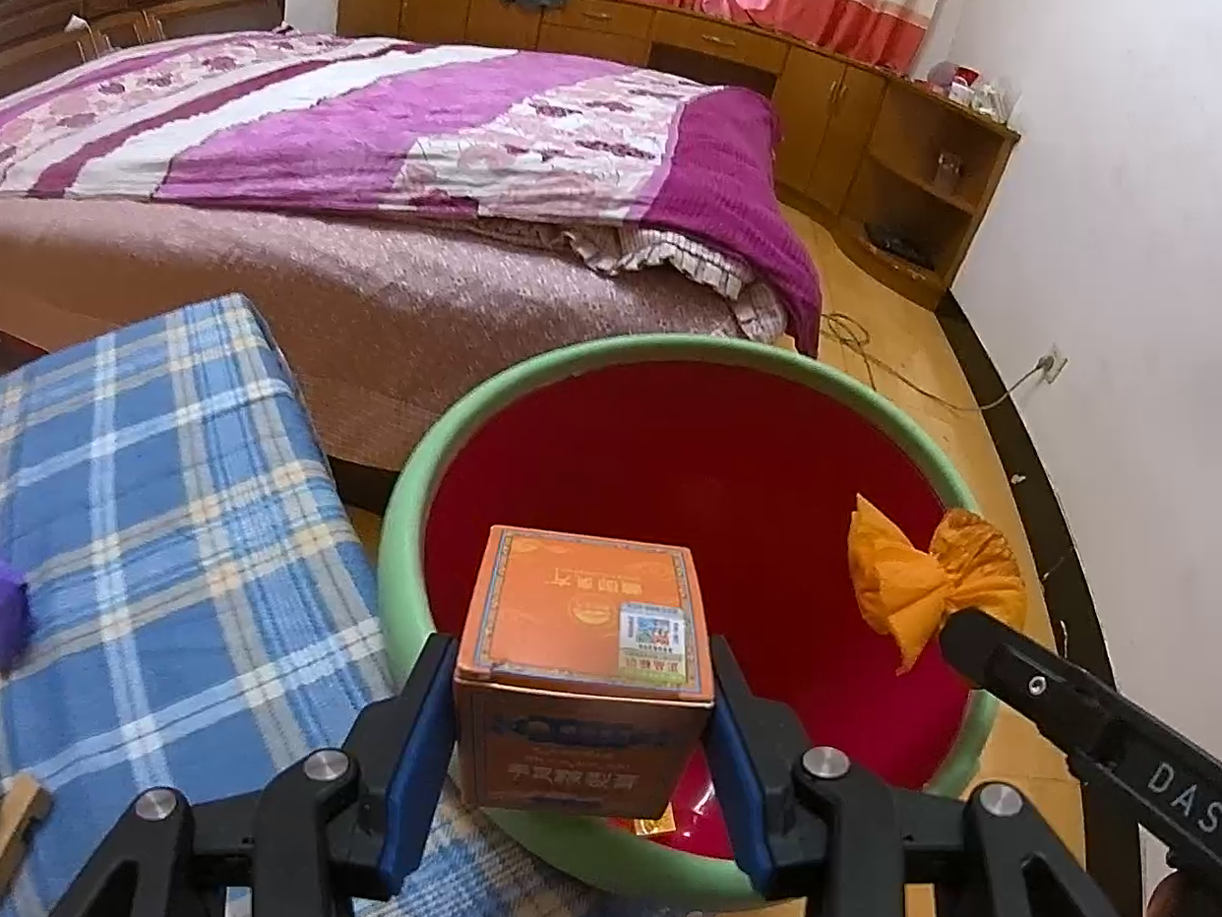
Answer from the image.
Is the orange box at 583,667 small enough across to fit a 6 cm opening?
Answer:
yes
